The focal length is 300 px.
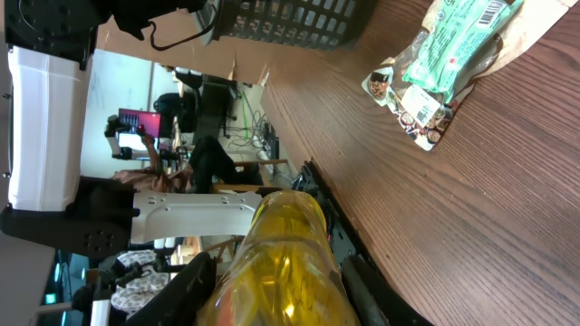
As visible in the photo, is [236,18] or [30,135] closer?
[30,135]

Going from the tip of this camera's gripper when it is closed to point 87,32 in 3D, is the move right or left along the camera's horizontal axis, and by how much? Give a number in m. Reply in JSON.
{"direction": "left", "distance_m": 0.182}

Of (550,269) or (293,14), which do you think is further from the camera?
(293,14)

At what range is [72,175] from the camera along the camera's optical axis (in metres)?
0.337

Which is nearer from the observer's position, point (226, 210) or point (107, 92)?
point (226, 210)

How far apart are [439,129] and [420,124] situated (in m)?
0.025

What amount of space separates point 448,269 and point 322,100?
41.9 cm

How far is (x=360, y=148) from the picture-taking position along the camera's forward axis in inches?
21.00

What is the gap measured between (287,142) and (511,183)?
541mm

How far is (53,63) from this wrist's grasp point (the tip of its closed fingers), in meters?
0.307

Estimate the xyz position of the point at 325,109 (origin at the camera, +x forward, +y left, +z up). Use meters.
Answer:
(0.642, -0.083, 0.115)

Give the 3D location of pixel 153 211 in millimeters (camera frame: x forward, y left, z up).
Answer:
(404, 185, -69)

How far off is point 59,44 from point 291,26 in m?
0.335

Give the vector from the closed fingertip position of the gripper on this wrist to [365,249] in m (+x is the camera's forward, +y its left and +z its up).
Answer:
(0.405, -0.133, -0.115)

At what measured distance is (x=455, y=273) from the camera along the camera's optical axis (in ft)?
1.185

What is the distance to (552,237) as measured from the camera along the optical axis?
28.0cm

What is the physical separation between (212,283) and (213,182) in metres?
2.316

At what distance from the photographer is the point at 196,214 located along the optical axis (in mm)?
436

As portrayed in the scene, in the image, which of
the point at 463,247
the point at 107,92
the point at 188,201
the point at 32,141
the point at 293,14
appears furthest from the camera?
the point at 107,92

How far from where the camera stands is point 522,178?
306 mm

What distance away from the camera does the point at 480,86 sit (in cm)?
35.1

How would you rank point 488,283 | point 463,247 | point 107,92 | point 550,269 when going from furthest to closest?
point 107,92 → point 463,247 → point 488,283 → point 550,269

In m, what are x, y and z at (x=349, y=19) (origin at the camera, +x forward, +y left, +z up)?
(0.522, -0.110, 0.254)

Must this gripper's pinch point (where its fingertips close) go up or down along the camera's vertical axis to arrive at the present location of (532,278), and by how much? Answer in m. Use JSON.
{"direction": "down", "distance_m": 0.082}

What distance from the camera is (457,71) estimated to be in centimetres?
32.8

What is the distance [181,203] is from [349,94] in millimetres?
367

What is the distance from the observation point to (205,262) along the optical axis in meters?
0.084
